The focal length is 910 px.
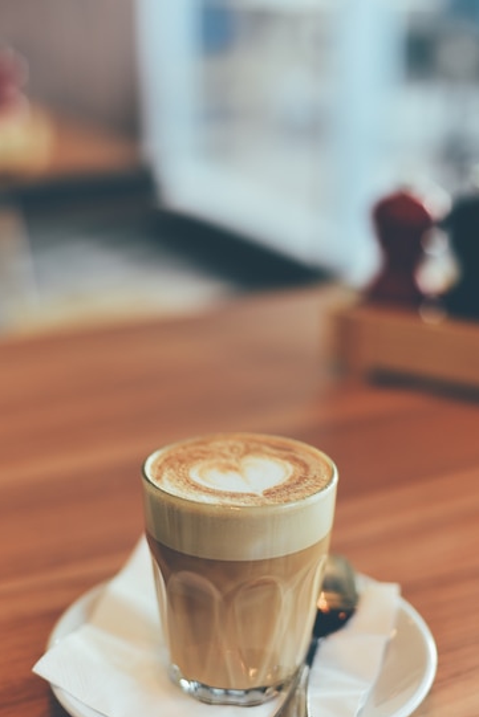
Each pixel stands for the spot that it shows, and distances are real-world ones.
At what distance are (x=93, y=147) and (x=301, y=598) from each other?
2046 mm

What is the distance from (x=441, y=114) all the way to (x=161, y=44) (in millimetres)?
2357

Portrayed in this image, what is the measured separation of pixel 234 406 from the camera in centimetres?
92

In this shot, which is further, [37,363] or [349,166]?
[349,166]

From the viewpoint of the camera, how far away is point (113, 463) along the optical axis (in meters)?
0.79

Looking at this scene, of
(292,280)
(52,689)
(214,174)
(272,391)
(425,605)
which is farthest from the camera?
(214,174)

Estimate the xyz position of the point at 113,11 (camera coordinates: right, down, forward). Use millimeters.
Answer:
(-723, -1995, 5263)

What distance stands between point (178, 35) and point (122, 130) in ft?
2.18

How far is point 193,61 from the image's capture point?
5.14m

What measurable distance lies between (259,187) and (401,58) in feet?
4.95

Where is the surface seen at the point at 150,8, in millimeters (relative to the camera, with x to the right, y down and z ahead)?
(-505, -1989, 5208)

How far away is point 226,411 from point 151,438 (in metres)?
0.10

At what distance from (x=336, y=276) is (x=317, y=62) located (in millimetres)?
917

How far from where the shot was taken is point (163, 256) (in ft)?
15.4

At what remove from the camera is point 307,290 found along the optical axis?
1.35m

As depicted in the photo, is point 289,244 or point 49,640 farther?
point 289,244

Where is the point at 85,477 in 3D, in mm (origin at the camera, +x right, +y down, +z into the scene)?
(-130, 101, 764)

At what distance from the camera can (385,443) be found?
2.72ft

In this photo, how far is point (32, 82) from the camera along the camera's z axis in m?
5.23

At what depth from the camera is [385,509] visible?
0.71m

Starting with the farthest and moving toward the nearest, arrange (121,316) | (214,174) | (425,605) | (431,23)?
(214,174) → (431,23) → (121,316) → (425,605)

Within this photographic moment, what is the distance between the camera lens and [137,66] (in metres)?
5.36
